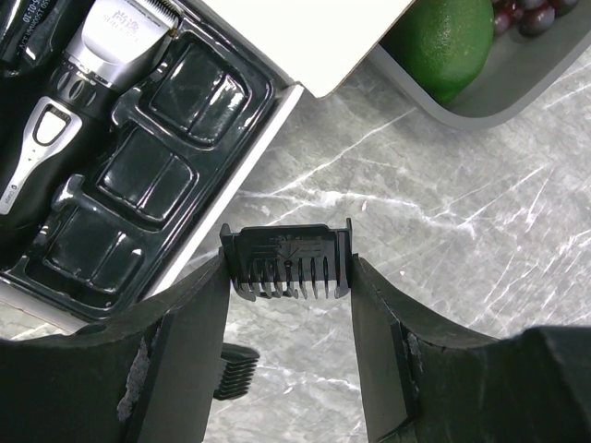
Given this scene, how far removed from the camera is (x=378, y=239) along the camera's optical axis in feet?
1.06

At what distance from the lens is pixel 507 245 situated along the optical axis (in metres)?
0.36

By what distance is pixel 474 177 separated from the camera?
32.8 centimetres

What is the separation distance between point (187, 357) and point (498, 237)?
0.34 m

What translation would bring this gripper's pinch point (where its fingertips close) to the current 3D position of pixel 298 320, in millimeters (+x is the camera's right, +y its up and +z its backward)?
(2, -72, -176)

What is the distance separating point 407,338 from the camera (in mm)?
71

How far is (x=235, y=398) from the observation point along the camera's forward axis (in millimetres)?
323

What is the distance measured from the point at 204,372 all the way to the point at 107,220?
0.492 ft

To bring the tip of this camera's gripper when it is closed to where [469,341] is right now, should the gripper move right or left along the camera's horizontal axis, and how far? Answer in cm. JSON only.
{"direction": "right", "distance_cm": 3.5}

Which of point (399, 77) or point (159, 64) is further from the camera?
point (399, 77)

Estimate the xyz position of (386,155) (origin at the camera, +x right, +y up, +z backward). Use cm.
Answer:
(7.0, 5.4, -30.4)

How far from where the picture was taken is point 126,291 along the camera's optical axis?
0.23 meters

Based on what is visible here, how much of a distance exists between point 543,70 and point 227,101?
23.0 cm

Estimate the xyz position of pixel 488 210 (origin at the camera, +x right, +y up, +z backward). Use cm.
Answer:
(17.6, 0.8, -34.1)

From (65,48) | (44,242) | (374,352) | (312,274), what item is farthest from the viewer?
(44,242)

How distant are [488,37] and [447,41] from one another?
0.03 meters

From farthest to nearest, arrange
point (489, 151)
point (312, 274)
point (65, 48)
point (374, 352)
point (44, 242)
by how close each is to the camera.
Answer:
point (489, 151) > point (44, 242) > point (65, 48) > point (312, 274) > point (374, 352)

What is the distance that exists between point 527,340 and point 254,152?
7.26 inches

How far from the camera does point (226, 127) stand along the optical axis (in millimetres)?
208

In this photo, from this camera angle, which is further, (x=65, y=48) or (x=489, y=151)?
(x=489, y=151)

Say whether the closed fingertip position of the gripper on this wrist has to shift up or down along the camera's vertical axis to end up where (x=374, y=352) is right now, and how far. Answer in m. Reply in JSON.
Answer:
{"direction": "down", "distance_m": 0.018}

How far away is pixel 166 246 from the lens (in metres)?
0.23

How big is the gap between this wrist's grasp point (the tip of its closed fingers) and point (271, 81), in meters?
0.11

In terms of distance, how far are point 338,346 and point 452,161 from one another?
7.82 inches

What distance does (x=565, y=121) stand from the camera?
33.5 cm

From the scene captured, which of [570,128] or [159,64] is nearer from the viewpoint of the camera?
[159,64]

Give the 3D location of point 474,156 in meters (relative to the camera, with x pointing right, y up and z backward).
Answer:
(0.153, 0.056, -0.323)
